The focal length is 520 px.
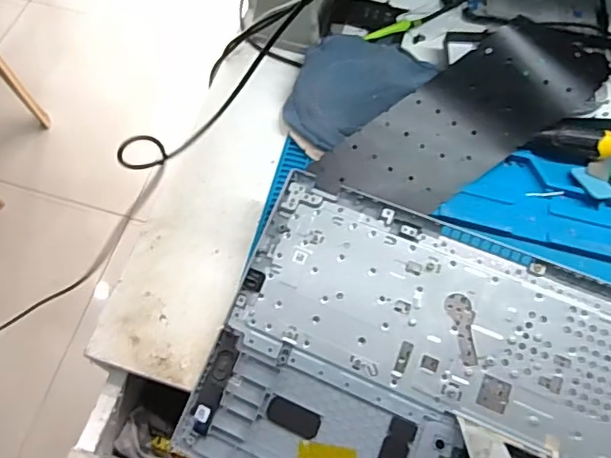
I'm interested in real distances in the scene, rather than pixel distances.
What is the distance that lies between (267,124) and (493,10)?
0.30m

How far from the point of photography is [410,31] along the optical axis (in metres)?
0.57

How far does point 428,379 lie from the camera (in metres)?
0.40

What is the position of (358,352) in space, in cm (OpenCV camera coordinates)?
(3.9, 9.3, 40.5)

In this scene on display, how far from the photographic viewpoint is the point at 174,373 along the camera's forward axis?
0.41 metres

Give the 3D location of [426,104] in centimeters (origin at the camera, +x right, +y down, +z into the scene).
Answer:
(11.4, -11.8, 49.8)

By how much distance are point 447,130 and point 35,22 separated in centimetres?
149.6

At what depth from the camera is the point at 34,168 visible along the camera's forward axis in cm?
130.0

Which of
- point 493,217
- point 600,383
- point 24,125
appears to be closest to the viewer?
point 600,383

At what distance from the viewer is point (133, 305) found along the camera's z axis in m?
0.43

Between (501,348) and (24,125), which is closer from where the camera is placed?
(501,348)

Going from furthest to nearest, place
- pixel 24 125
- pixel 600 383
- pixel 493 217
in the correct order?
pixel 24 125, pixel 493 217, pixel 600 383

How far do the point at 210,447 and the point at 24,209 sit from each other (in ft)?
3.59

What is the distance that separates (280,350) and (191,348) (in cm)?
7.2

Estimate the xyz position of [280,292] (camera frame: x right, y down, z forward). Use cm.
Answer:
(-2.0, 5.0, 41.9)

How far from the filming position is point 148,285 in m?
0.44

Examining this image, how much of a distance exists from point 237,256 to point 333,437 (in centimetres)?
16.2

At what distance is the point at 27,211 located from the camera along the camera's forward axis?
1.26m

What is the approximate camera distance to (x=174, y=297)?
0.43m

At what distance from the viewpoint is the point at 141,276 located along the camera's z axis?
17.30 inches

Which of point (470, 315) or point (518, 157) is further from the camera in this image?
point (518, 157)

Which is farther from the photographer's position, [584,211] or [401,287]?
[584,211]

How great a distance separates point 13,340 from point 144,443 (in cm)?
74.0
